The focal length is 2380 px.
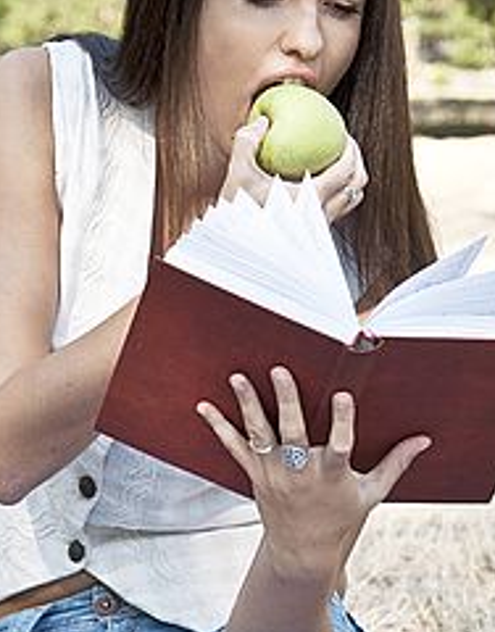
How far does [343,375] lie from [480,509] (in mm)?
3225

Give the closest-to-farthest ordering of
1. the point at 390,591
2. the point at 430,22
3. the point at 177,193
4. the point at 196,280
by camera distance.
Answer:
the point at 196,280
the point at 177,193
the point at 390,591
the point at 430,22

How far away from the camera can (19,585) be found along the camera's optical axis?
3.23m

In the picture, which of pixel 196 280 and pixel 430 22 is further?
pixel 430 22

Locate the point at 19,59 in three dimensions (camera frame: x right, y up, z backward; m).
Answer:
(-0.31, 0.35, -3.26)

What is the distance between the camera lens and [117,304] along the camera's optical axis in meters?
3.16

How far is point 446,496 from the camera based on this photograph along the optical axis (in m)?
2.81

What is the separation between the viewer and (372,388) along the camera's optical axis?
255cm

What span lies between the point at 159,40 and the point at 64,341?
0.41m

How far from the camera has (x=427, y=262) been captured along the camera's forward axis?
3278 mm

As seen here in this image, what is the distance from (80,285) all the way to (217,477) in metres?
0.53

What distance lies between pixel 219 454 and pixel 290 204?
32 cm

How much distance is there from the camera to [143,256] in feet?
10.5

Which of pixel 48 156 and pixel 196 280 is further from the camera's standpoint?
pixel 48 156

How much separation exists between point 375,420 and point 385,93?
0.72 meters

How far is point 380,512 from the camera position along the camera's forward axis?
18.4 ft

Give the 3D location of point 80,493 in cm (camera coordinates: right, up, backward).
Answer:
(-22, -24, -317)

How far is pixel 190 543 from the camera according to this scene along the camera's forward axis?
318 cm

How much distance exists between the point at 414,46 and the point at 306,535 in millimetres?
46793

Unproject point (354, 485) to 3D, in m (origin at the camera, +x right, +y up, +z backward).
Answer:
(0.12, -0.19, -2.61)

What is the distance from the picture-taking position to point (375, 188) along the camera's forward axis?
3.22 m

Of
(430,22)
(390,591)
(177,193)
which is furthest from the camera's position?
(430,22)
